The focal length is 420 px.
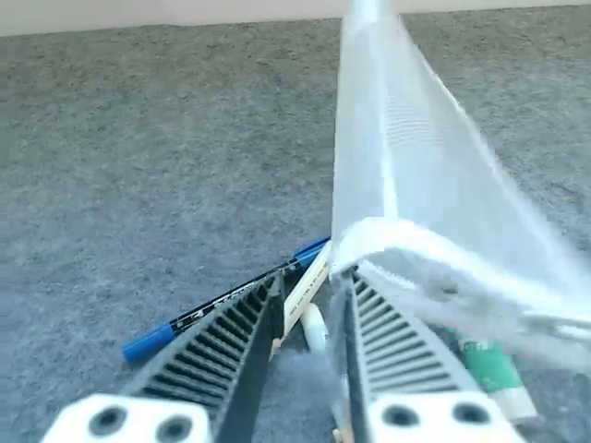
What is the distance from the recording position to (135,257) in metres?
0.255

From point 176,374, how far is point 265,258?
165 millimetres

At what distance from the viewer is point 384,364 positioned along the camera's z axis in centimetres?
9.4

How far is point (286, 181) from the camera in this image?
294mm

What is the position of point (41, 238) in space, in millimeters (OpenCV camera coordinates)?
(-159, 12, 266)

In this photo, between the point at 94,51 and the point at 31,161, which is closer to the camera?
the point at 31,161

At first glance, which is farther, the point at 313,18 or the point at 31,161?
the point at 313,18

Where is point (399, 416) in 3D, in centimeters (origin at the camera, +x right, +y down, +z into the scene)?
(2.0, 3.7, 7.8)

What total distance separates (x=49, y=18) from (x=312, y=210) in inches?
14.45

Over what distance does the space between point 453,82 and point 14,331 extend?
0.370 metres

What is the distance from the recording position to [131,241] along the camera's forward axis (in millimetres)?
263

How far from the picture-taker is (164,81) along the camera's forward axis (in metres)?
0.377

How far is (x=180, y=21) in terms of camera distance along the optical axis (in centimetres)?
43.6

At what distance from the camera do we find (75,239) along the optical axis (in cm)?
26.5

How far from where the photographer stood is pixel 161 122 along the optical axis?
1.116 feet

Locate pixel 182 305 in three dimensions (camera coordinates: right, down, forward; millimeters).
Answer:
(-62, 48, 234)

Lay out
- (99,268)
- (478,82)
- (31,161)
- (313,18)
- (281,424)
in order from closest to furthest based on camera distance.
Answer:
1. (281,424)
2. (99,268)
3. (31,161)
4. (478,82)
5. (313,18)

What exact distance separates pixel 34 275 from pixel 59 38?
0.299m

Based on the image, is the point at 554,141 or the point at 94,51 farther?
the point at 94,51

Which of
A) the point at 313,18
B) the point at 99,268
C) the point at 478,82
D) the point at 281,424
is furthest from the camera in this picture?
the point at 313,18

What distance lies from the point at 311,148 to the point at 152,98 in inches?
5.95

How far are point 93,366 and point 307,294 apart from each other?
116 millimetres

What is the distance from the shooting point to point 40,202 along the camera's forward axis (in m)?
0.285
